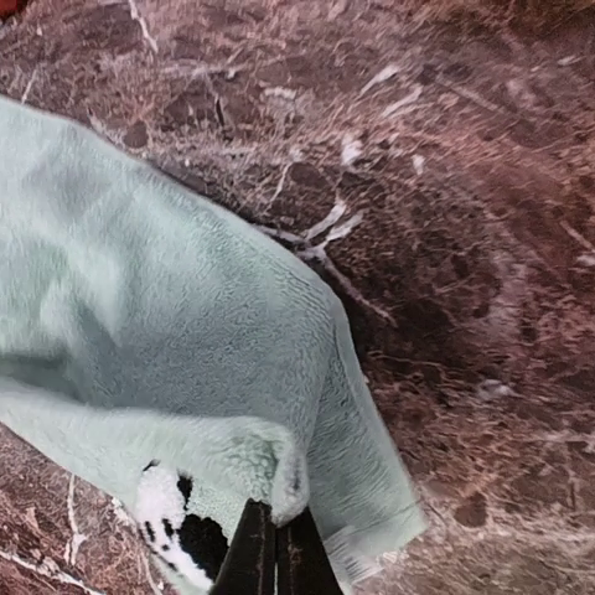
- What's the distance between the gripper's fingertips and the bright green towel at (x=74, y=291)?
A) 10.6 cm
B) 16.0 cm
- B)
